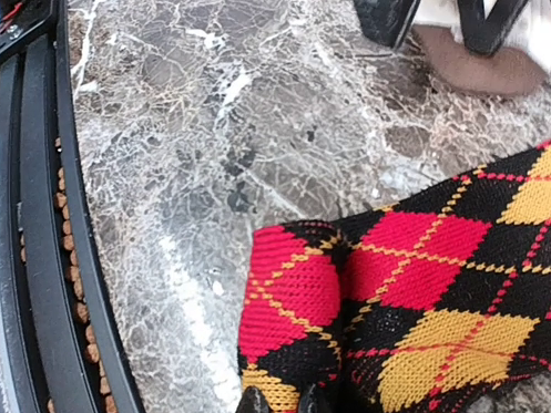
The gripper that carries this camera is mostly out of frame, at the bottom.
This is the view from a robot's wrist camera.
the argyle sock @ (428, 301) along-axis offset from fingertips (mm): 20
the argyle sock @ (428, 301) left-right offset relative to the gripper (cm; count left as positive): -4.3
